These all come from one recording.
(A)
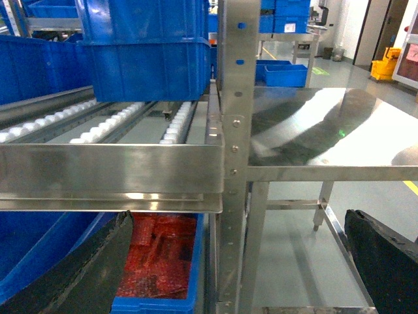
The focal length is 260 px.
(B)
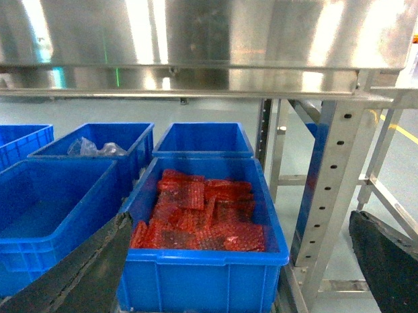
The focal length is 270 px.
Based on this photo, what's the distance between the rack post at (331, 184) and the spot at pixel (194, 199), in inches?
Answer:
15.5
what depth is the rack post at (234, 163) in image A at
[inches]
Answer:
18.7
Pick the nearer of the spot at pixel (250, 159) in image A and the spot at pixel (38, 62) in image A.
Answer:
spot at pixel (250, 159) in image A
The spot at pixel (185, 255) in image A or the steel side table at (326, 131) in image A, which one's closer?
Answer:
steel side table at (326, 131) in image A
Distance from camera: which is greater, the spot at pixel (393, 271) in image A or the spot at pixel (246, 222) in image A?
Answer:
spot at pixel (246, 222) in image A
